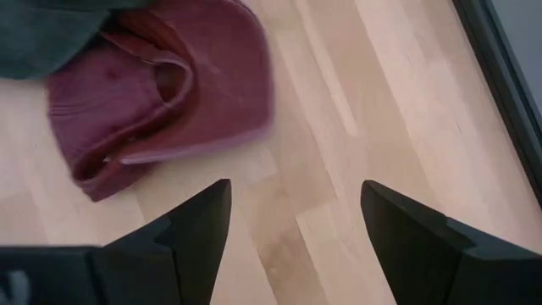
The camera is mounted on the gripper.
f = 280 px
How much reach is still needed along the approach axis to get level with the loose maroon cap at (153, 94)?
~0.166 m
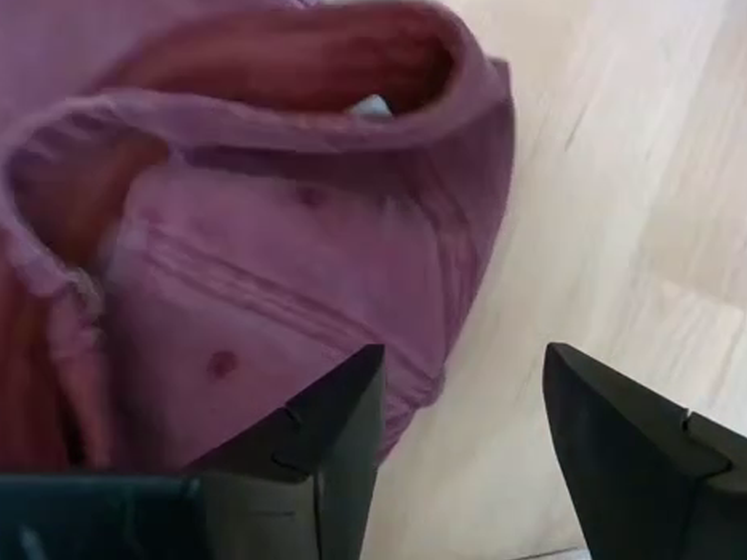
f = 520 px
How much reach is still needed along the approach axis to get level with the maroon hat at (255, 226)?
~0.047 m
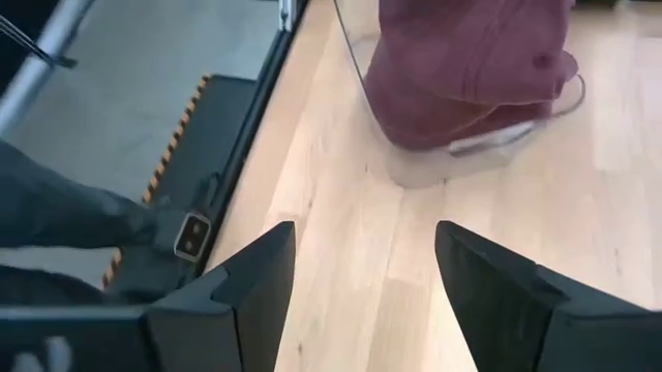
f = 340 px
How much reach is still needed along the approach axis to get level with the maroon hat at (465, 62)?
~0.184 m
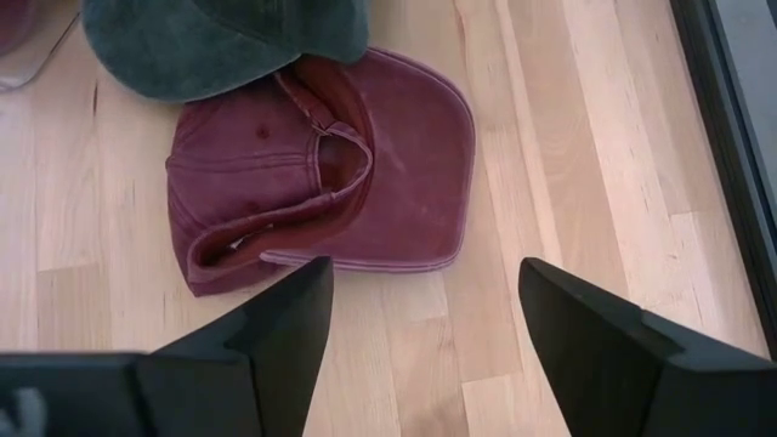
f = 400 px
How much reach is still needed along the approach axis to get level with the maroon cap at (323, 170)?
~0.181 m
